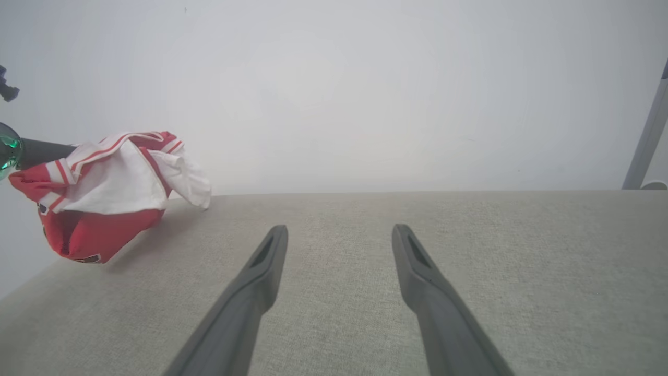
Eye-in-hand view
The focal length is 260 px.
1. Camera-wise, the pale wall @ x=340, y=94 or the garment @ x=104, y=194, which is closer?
The garment
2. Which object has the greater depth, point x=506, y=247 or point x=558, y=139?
Point x=558, y=139
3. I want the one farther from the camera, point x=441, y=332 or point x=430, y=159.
Point x=430, y=159
